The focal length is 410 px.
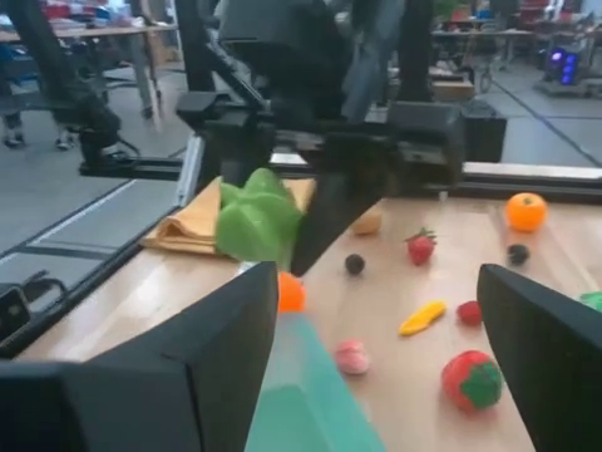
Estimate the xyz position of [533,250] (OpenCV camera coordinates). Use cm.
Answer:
(30.4, 3.2, 50.0)

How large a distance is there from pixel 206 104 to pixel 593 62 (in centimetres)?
583.1

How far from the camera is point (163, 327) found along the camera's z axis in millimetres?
73

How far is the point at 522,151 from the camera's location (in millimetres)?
3216

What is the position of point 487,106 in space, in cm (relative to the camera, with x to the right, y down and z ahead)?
(117.3, -75.4, 243.0)

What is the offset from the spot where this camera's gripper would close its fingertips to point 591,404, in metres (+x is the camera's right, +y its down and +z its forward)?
(0.027, 0.012, -0.046)

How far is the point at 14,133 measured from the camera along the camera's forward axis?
3870mm

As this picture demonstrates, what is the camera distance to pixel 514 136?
3.581m

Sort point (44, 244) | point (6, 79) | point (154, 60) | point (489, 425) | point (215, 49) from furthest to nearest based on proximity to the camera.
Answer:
point (154, 60) > point (6, 79) > point (44, 244) > point (215, 49) > point (489, 425)

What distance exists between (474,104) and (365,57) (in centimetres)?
254.0

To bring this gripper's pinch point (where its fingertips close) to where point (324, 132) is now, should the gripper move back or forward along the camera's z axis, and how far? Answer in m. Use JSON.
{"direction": "forward", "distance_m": 0.120}

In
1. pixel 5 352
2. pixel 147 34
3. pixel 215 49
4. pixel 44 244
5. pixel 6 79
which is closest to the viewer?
pixel 5 352

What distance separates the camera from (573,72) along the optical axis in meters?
4.555

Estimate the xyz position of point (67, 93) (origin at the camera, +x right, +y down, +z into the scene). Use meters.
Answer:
(-0.406, -0.232, 0.742)

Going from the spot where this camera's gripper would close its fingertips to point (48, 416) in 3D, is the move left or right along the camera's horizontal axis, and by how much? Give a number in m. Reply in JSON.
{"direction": "left", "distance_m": 0.043}

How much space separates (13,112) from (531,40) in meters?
5.452

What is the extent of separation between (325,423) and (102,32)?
4465mm

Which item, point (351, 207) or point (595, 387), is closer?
point (595, 387)

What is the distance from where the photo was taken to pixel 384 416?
304 mm

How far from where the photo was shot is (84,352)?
1.284 ft

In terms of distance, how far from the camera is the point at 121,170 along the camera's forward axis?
812mm

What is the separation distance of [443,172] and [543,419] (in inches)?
6.30

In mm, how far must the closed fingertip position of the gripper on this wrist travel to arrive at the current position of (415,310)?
327

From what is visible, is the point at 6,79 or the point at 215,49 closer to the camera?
the point at 215,49

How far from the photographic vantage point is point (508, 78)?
4.784 meters

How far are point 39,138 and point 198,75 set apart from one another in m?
4.282

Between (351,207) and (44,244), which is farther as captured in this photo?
(44,244)
